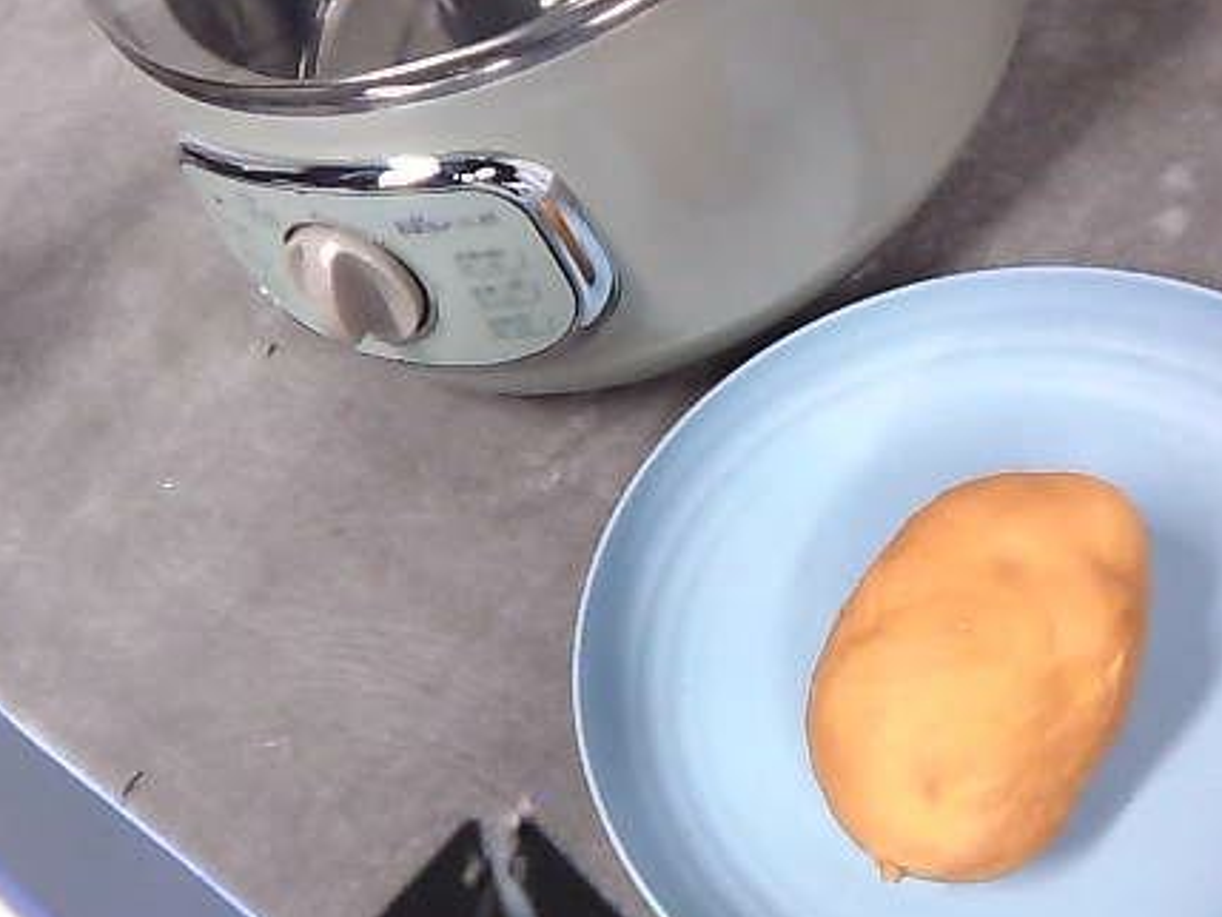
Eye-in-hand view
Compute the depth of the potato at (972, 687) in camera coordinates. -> roughly 25.6 centimeters
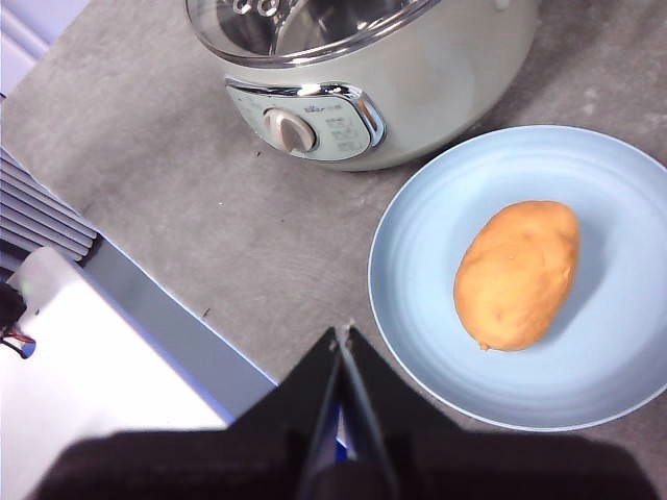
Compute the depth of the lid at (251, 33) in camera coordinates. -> roughly 35.9 centimeters
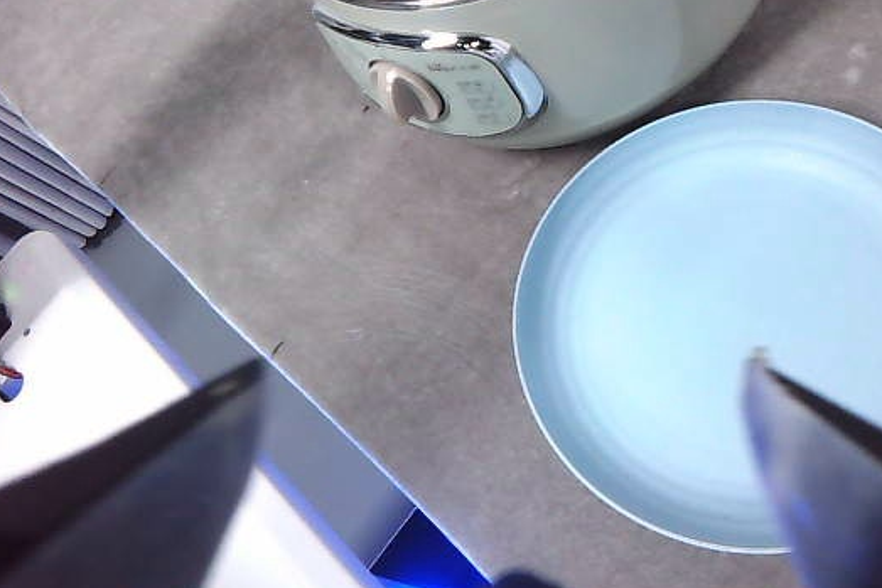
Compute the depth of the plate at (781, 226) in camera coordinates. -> roughly 35.5 centimeters
